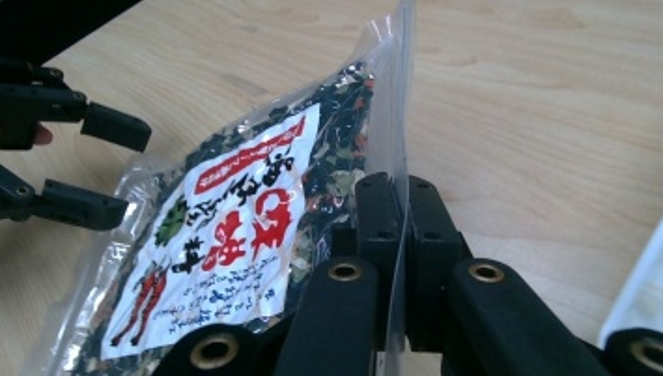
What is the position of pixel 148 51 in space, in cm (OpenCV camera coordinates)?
(-19.1, -14.3, 43.8)

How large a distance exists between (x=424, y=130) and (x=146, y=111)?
0.816ft

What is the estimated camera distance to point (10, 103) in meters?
0.242

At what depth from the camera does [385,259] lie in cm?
8.0

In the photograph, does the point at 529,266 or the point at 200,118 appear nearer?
the point at 529,266

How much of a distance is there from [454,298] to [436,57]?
0.256m

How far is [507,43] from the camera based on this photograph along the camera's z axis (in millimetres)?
278

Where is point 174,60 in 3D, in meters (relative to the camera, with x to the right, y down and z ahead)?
(-0.153, -0.124, 0.408)

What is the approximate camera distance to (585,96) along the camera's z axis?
0.751 ft

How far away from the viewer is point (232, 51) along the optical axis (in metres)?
0.386

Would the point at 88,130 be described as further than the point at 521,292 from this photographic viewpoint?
Yes

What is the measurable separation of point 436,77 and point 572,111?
90 mm

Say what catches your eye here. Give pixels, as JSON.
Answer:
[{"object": "bag", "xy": [243, 249]}]

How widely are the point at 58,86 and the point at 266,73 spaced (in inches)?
5.71

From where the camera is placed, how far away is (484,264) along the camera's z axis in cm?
7.3

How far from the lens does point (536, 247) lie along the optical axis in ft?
0.602

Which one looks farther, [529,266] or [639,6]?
[639,6]

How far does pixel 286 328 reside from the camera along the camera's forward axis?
0.067 meters
